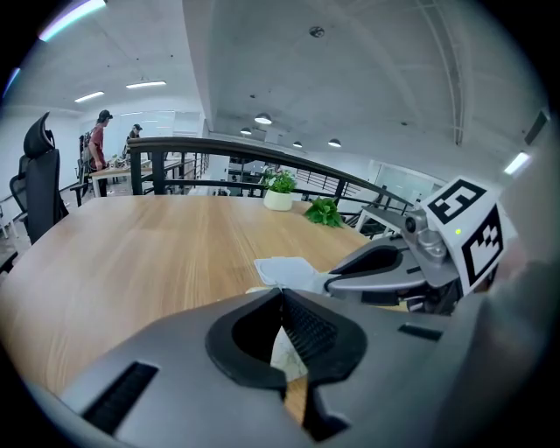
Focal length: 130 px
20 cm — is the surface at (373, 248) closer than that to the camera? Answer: yes
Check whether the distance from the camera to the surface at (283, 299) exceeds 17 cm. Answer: no
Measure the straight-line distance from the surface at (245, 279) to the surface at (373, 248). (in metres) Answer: Looks like 0.206 m.
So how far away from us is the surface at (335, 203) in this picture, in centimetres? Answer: Maybe 125.6 cm.
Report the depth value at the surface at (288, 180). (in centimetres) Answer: Somewhere near 54.9 cm.
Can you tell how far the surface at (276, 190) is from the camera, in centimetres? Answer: Roughly 54.9 cm from the viewpoint.
